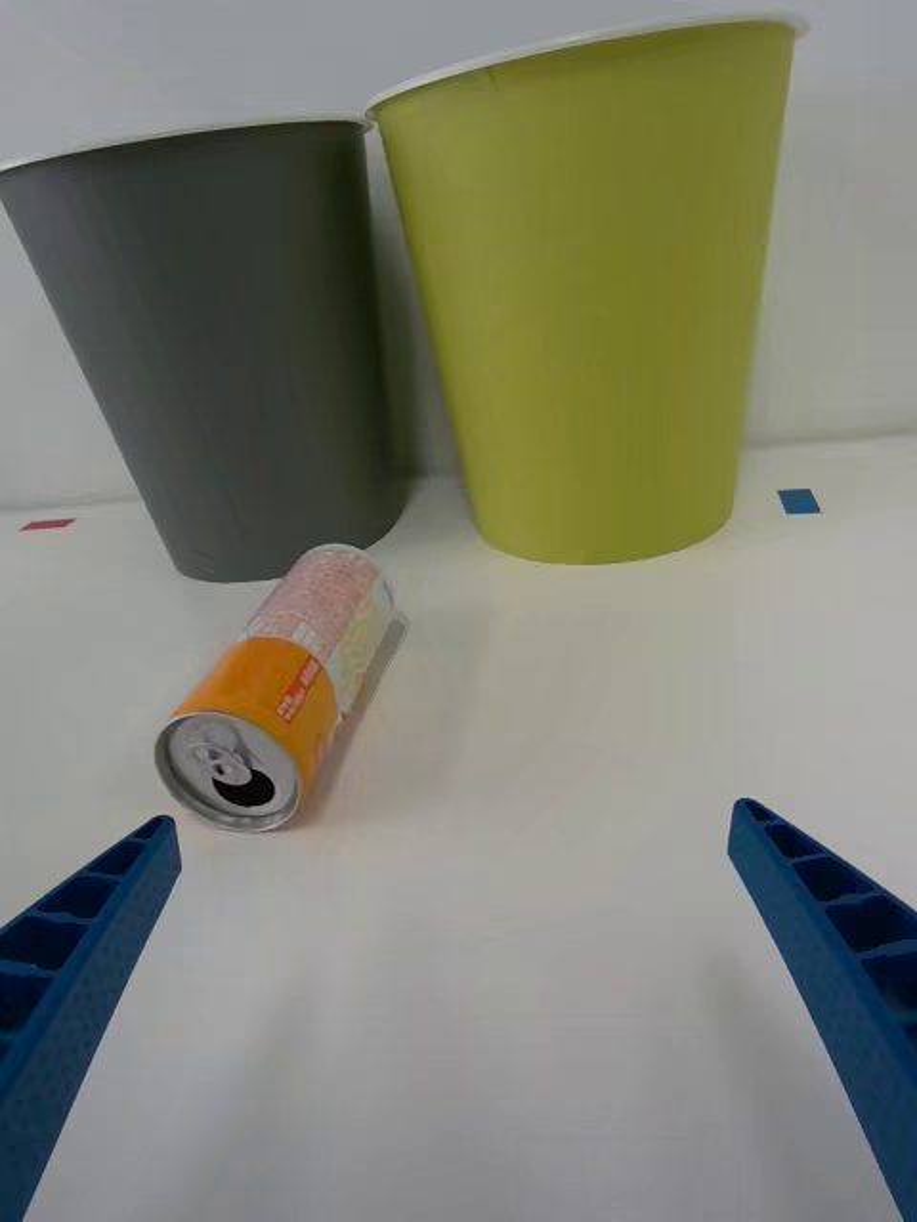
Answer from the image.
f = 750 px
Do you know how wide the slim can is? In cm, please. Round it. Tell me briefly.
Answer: About 5 centimetres, judging by the image.
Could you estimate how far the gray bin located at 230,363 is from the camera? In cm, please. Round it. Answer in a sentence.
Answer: It's about 38 centimetres away.
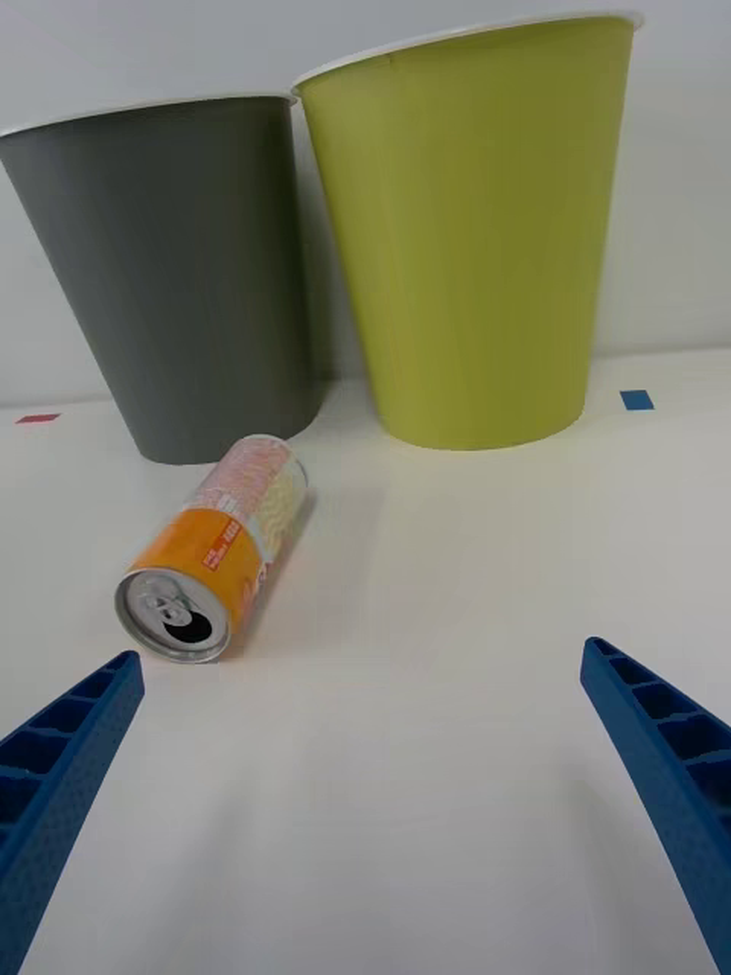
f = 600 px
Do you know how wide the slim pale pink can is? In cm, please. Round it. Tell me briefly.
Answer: About 5 centimetres, judging by the image.
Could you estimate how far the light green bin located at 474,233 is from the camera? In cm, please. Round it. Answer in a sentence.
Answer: It's about 33 centimetres away.
